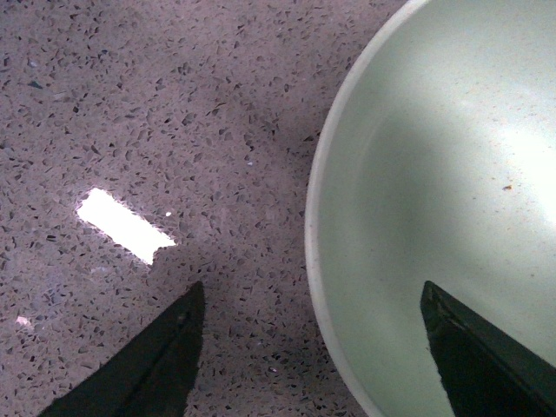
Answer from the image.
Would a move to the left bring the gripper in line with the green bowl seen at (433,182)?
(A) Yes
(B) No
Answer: B
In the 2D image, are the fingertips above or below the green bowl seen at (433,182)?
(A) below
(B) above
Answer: A
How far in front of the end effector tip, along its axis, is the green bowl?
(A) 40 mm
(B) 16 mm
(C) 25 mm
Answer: A
